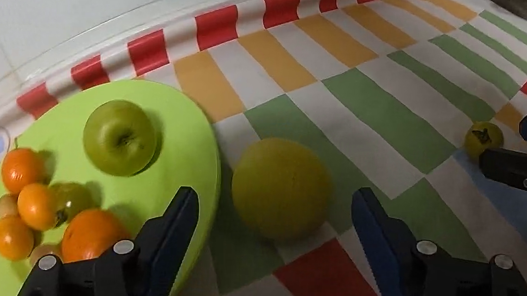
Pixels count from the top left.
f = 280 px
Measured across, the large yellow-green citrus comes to 0.046 m.
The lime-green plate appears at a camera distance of 0.198 m.
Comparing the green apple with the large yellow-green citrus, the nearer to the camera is the large yellow-green citrus.
